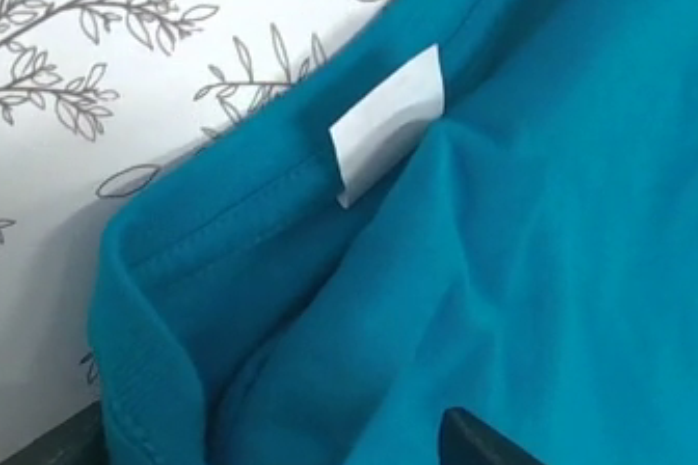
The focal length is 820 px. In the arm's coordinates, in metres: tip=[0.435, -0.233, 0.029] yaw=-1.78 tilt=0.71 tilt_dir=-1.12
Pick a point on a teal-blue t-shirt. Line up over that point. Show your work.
Teal-blue t-shirt: pixel (615, 260)
Where the gripper would land: (275, 419)
Gap right in the picture ≈ 0.098 m
Gap up in the picture ≈ 0.009 m
Picture right, in the arm's axes = (cos(yaw), sin(yaw)) = (cos(-1.78), sin(-1.78)) = (-0.208, -0.978)
Picture up, in the arm's axes = (-sin(yaw), cos(yaw)) = (0.978, -0.208)
Move = gap right × picture right + gap up × picture up = 0.098 × (-0.208, -0.978) + 0.009 × (0.978, -0.208) = (-0.012, -0.098) m
Goal = tip + move = (0.435, -0.233) + (-0.012, -0.098) = (0.423, -0.331) m
Length of the move = √((-0.012)² + (-0.098)²) = 0.099 m
Lined up to begin with (within 0.02 m)? 0.099 ≥ 0.02, so no
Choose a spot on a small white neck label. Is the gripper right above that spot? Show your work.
Small white neck label: pixel (379, 131)
Where the gripper would land: (275, 419)
Gap right in the picture ≈ 0.029 m
Gap up in the picture ≈ 0.047 m
Picture right, in the arm's axes = (cos(yaw), sin(yaw)) = (cos(-1.78), sin(-1.78)) = (-0.208, -0.978)
Picture up, in the arm's axes = (-sin(yaw), cos(yaw)) = (0.978, -0.208)
Move = gap right × picture right + gap up × picture up = 0.029 × (-0.208, -0.978) + 0.047 × (0.978, -0.208) = (0.040, -0.038) m
Goal = tip + move = (0.435, -0.233) + (0.040, -0.038) = (0.475, -0.271) m
Length of the move = √(0.040² + (-0.038)²) = 0.055 m
Lined up (within 0.02 m)? 0.055 ≥ 0.02, so no
